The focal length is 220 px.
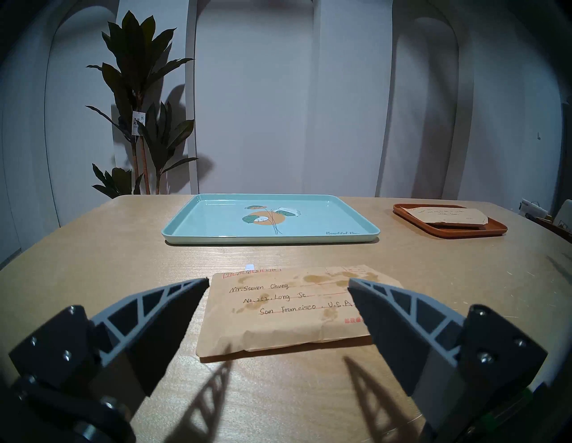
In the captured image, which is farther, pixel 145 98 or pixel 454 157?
pixel 454 157

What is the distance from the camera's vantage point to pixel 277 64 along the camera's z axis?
1362 mm

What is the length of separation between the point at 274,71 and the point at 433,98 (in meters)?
1.298

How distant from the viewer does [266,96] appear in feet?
4.683

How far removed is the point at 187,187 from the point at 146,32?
891 millimetres

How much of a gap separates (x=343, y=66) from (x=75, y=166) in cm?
201.0

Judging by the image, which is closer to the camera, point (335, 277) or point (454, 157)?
point (335, 277)

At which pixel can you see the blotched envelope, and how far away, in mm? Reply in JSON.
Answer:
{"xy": [278, 313], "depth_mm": 166}

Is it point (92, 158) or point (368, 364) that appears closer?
point (368, 364)

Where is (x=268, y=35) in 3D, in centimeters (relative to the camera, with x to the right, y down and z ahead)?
(-9.4, -122.8, 128.7)

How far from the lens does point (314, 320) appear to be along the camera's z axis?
161mm

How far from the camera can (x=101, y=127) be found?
50.90 inches

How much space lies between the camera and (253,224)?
14.86 inches

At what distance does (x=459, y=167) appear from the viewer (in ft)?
5.332

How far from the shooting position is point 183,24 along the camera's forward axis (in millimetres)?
1045

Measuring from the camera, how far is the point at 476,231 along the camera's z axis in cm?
37.1

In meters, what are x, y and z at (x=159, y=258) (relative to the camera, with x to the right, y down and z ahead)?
(-0.158, 0.049, 0.268)

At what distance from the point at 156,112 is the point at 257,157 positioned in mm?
703
